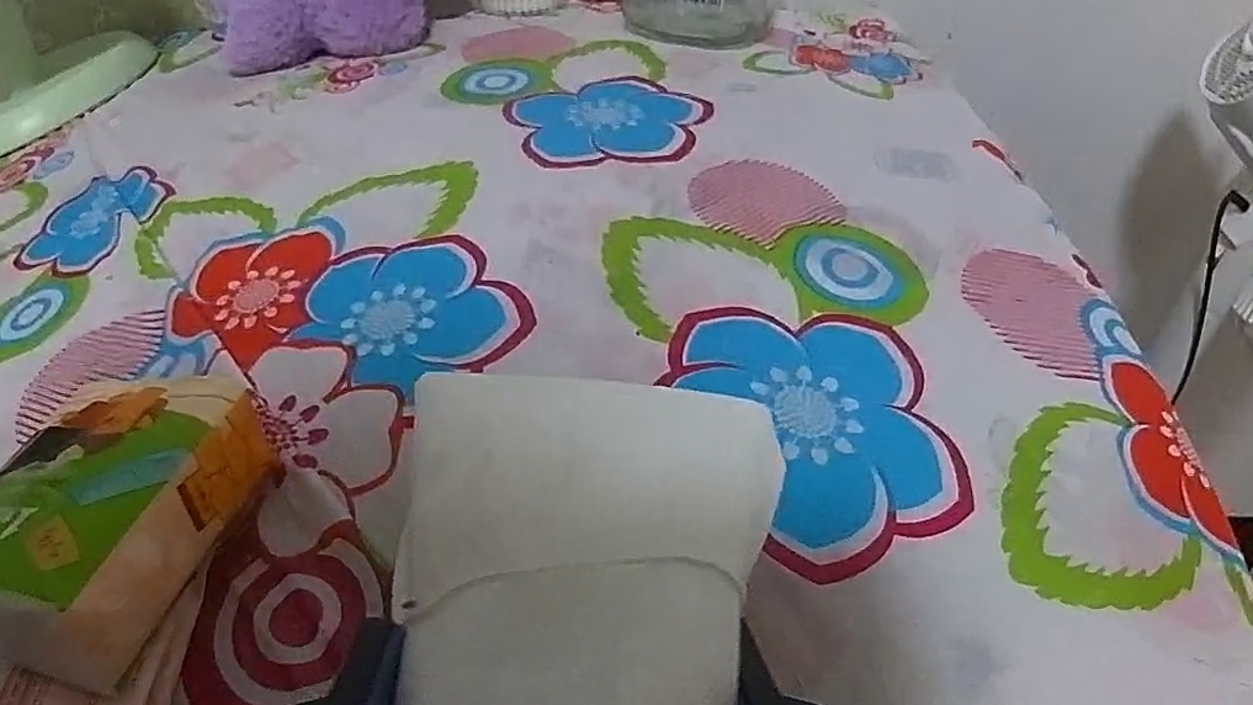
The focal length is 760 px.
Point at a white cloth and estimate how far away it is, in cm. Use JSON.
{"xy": [582, 540], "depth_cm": 10.7}
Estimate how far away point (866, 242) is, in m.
0.221
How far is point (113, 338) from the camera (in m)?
0.211
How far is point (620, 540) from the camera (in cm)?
10.7
